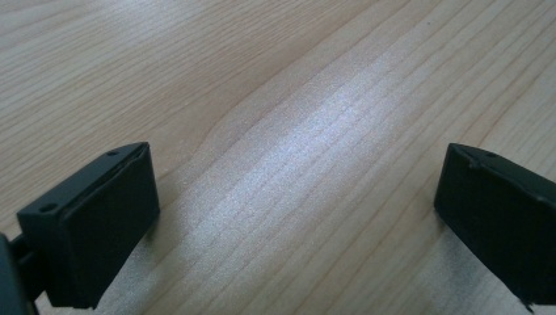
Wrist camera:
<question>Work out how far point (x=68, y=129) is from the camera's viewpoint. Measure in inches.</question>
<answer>4.2 in</answer>
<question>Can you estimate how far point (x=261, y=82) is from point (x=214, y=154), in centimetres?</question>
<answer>3.6 cm</answer>
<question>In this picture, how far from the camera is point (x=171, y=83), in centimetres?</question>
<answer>11.4 cm</answer>
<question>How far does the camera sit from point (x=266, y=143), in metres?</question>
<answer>0.105 m</answer>
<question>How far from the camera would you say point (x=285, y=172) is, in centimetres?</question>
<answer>10.1 cm</answer>
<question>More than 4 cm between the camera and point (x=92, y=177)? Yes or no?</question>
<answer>yes</answer>
